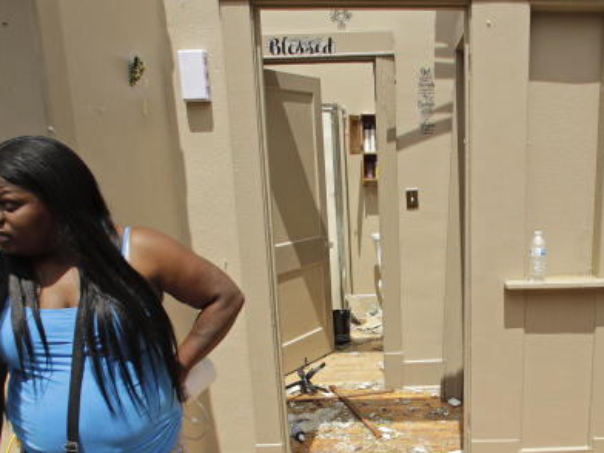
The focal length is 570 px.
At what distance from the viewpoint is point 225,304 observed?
6.13 feet

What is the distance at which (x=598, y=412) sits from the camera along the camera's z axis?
2790mm

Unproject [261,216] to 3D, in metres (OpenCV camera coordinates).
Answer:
(-0.17, -0.03, 3.11)

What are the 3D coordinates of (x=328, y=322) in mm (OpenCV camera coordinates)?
(300, 925, 5408)

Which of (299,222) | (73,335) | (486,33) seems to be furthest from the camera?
(299,222)

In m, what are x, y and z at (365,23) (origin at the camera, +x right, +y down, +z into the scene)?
(0.62, -1.71, 5.16)

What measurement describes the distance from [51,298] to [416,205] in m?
3.13

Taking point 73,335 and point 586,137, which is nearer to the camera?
point 73,335

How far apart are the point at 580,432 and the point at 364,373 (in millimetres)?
2607

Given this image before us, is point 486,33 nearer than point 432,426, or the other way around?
point 486,33

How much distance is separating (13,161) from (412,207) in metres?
3.18

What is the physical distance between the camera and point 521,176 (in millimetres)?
2806

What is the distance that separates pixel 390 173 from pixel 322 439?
2084mm

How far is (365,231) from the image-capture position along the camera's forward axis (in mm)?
7705

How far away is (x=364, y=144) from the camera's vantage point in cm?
735

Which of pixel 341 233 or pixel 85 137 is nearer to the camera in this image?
pixel 85 137

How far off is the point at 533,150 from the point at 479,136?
1.02 ft

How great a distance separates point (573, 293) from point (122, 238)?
7.13 feet

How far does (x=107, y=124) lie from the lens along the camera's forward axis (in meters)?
2.48

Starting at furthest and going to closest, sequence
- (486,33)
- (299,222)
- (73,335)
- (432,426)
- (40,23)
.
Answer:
(299,222), (432,426), (486,33), (40,23), (73,335)

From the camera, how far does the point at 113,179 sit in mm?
2461

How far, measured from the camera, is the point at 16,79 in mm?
2088

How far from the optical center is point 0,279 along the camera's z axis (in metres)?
1.74
